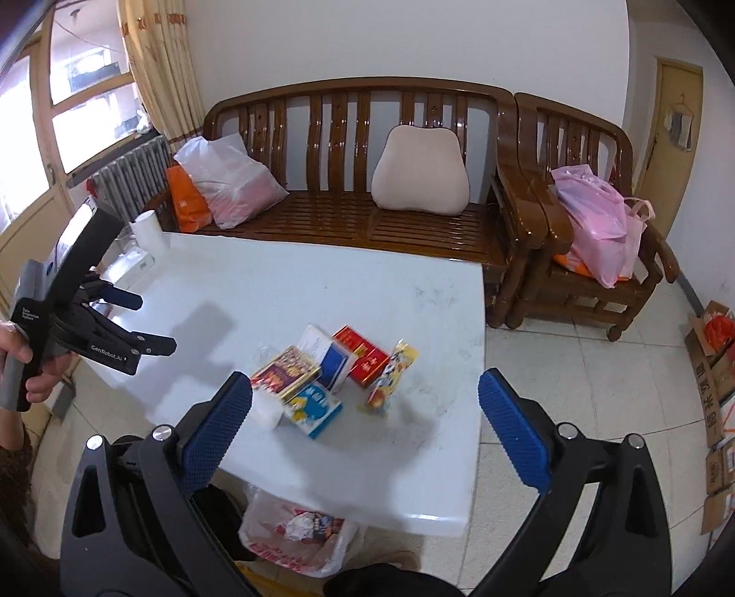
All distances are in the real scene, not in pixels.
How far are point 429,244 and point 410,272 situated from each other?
0.472 metres

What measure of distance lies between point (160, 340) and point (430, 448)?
319mm

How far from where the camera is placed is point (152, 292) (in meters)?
0.541

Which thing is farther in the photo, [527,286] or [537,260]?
[527,286]

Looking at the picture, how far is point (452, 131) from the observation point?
3.654ft

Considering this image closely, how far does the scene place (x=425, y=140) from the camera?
1.075 meters

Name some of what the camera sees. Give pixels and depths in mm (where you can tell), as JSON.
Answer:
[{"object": "white trash bag", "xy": [294, 535]}, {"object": "wooden armchair", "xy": [542, 222], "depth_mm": 694}, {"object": "wooden bench", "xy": [359, 202], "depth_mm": 1277}]

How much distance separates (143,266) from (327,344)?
620 mm

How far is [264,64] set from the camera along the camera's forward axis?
3.508 feet

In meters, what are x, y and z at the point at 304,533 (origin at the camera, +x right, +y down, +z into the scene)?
(-0.170, 0.646, 0.548)

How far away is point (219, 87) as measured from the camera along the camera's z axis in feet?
3.821

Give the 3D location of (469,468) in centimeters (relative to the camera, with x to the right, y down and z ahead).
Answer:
(12.4, 21.1, 28.1)

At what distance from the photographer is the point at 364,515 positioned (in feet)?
0.823

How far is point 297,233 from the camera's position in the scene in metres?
1.104

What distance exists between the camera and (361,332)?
0.445 meters

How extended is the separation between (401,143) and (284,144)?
67.4 cm

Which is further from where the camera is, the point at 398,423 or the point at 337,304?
the point at 337,304

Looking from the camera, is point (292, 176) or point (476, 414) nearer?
point (476, 414)
